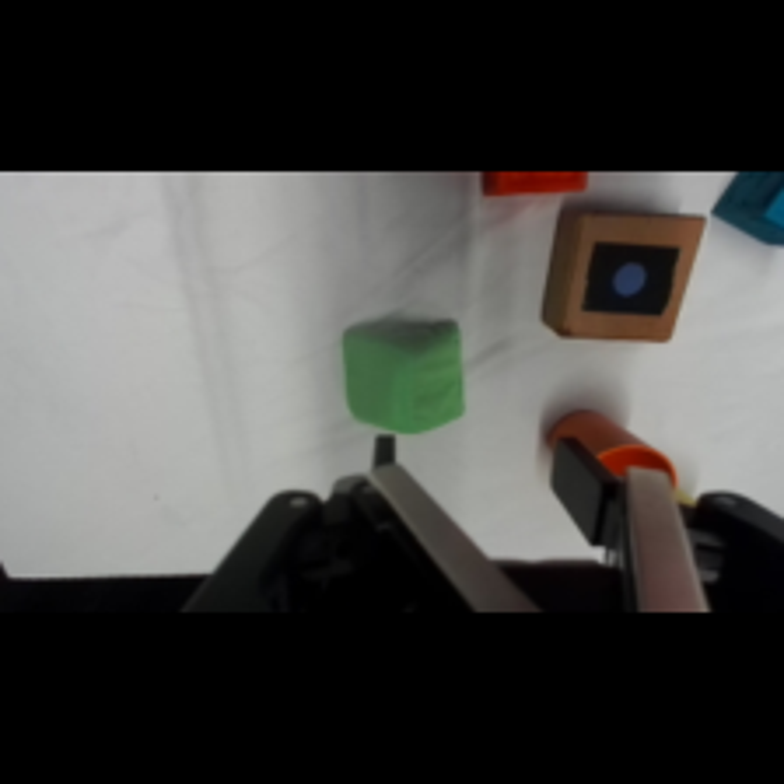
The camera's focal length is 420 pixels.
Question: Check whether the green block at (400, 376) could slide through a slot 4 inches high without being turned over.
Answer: yep

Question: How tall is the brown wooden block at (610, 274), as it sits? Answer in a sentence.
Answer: It's 1.5 inches tall.

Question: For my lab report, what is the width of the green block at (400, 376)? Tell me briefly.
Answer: Probably around 3.8 inches.

